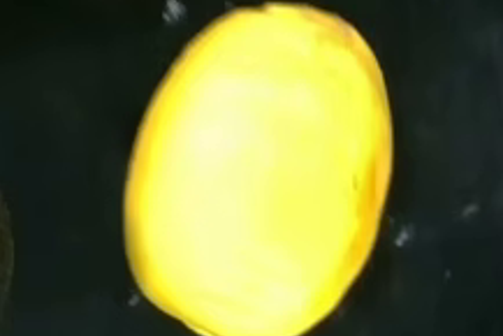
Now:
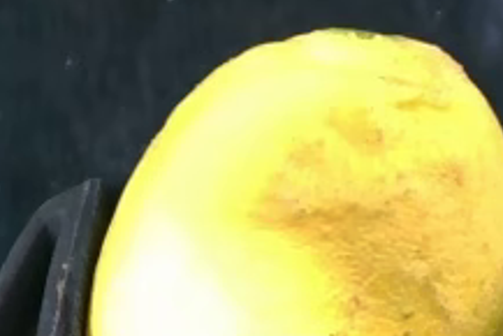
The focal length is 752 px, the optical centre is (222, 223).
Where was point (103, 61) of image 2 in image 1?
out of view
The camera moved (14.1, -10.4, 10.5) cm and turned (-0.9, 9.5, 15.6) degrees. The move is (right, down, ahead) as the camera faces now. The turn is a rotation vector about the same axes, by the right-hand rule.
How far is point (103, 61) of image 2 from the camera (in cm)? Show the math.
In image 1: out of view, so can't triangulate
Estimated depth ≈ 13.7 cm
